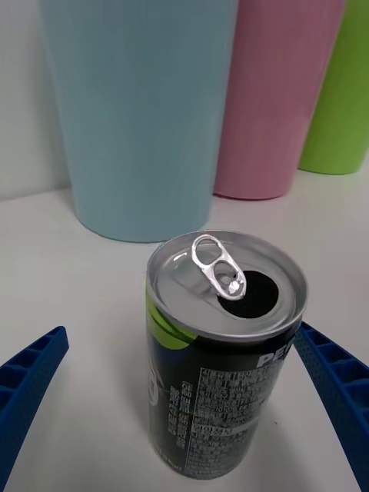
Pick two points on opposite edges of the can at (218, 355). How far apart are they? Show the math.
Physical span ~ 4.6 cm
Edge pixels: (148, 355), (286, 355)
Span in the image = 286 - 148 = 138 px
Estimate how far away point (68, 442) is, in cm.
14.7
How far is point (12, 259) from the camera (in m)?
0.26
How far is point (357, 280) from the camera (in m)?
0.26
